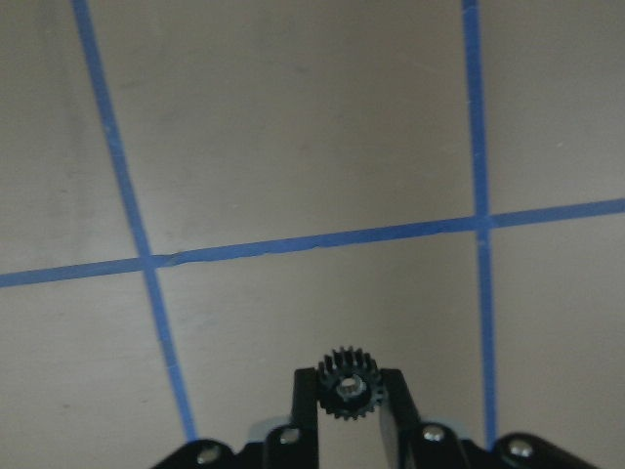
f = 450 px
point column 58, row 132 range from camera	301mm.
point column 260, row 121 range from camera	298mm.
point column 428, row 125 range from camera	298mm.
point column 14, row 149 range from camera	305mm.
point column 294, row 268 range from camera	327mm.
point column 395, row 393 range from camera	134mm.
